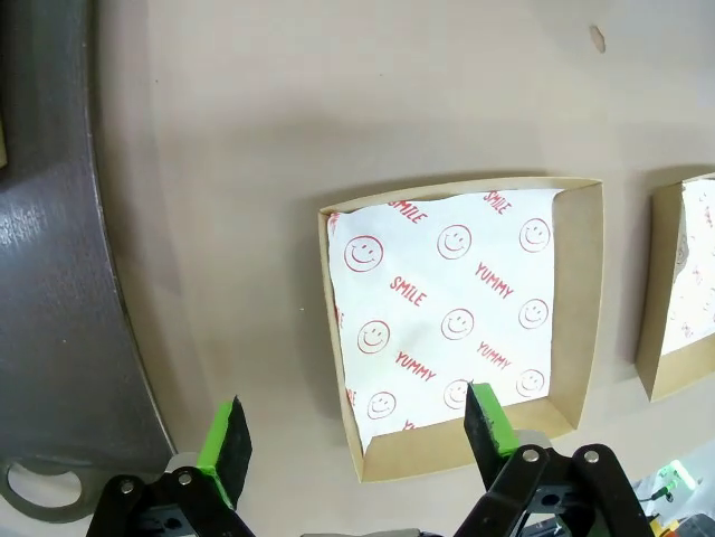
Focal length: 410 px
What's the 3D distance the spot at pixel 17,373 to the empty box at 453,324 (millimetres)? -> ~268 millimeters.
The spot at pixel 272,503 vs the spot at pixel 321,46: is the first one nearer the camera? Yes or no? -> No.
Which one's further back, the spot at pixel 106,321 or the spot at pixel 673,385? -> The spot at pixel 673,385.
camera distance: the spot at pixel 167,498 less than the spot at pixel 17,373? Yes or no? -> Yes.
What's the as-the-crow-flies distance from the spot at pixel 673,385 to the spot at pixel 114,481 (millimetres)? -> ~313 millimeters.
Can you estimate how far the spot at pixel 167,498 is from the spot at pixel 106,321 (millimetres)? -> ~134 millimeters.
